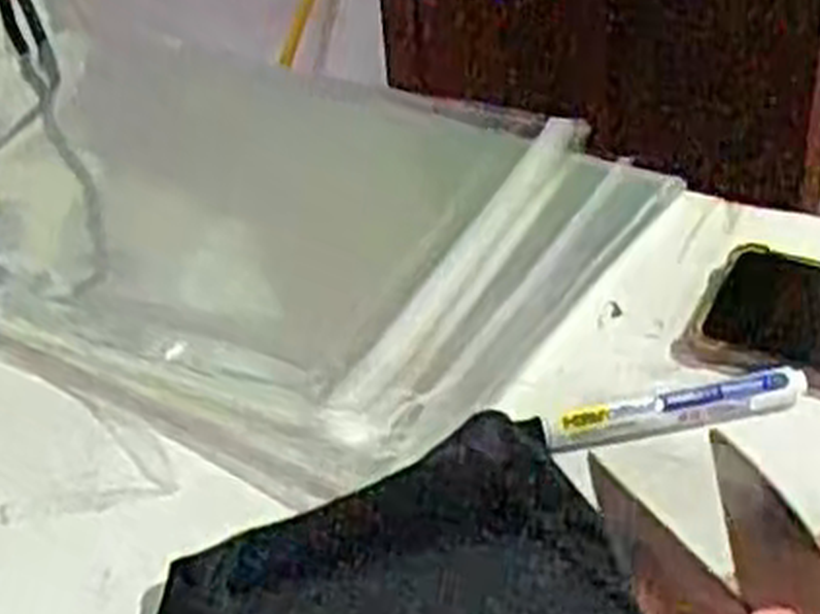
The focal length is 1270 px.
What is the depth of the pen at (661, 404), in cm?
54.1
